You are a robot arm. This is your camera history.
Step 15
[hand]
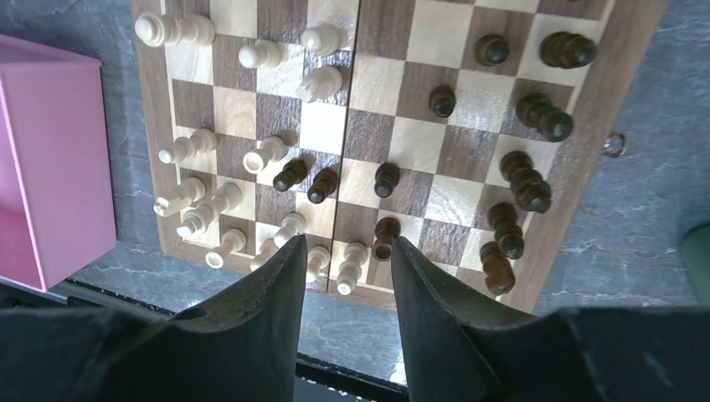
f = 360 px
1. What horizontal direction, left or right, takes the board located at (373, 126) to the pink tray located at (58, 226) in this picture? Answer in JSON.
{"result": "left"}
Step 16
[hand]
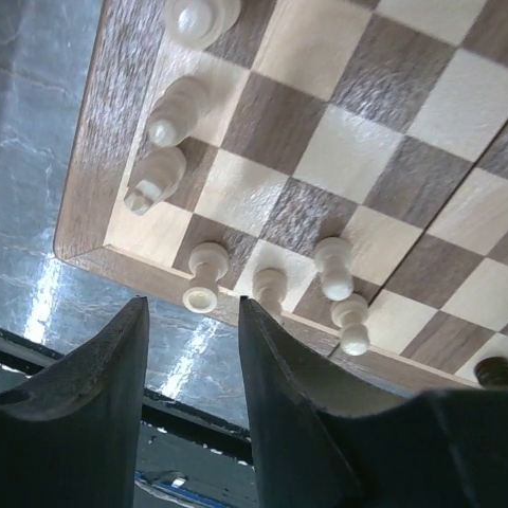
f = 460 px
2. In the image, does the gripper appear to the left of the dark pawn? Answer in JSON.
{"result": true}
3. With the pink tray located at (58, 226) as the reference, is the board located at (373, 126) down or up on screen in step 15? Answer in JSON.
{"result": "up"}
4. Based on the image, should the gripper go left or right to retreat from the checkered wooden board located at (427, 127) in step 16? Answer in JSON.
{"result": "left"}
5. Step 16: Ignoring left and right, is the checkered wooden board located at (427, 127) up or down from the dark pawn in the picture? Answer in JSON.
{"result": "up"}
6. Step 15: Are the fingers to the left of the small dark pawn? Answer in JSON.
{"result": true}
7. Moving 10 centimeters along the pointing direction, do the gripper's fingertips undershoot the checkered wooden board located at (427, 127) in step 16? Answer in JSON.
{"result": false}
